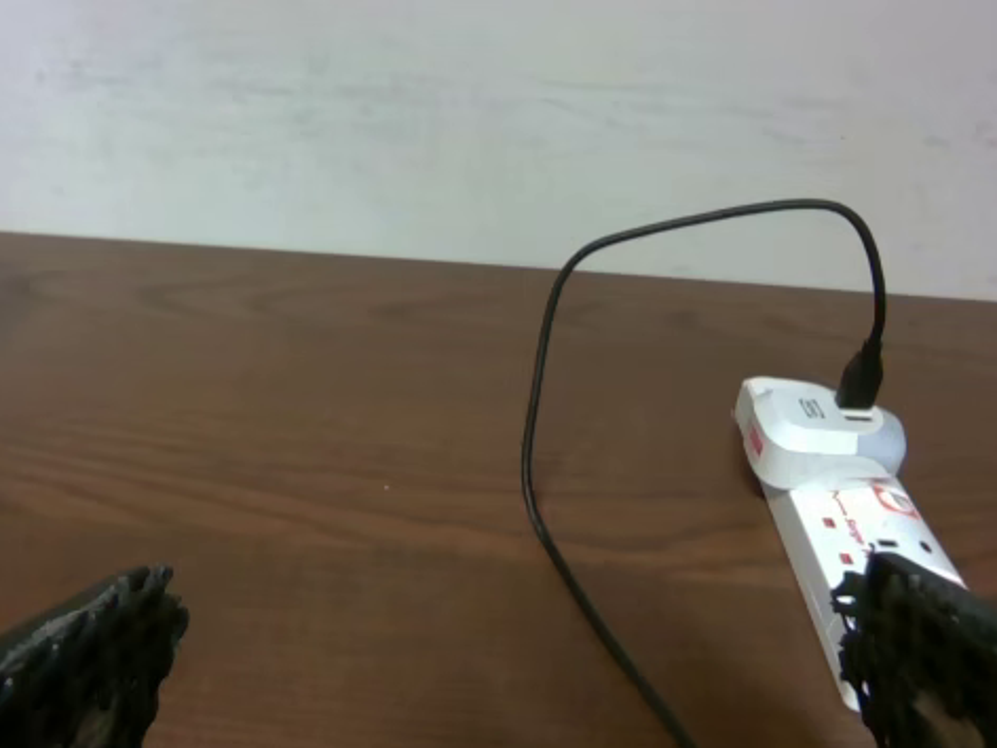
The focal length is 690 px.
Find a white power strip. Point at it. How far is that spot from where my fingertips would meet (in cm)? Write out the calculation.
Where the fingertips would meet: at (494, 628), depth: about 9.5 cm
White power strip: at (824, 451), depth: about 31.9 cm
Forward = object depth - fingertip depth = 31.9 - 9.5 = 22.4 cm
Right of the fingertips: about 15.4 cm
Down from the fingertips: about 0.0 cm
Distance = sqrt(forward^2 + right^2 + down^2) = sqrt(22.4^2 + 15.4^2 + 0.0^2) = 27.2 cm
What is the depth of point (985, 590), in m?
0.307
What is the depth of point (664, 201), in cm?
58.2
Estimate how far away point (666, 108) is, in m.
0.544
